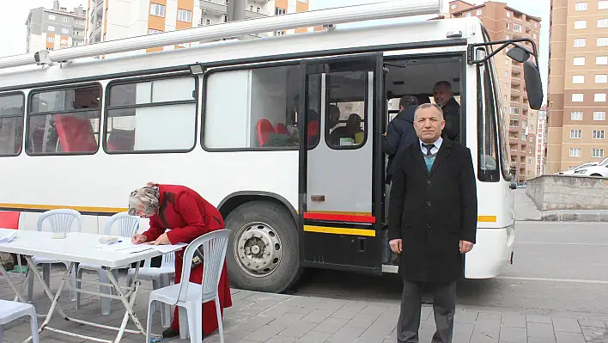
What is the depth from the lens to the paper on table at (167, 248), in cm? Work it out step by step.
Edge pixels: (152, 247), (186, 246)
True span parallel to the image plane ≈ 27.1 cm
Span in the image = √((186 - 152)² + (247 - 246)²) = 34 px
Focal length ≈ 520 px
Distance = focal length × true span / span in the image = 520 × 27.1 / 34 = 414.5 cm
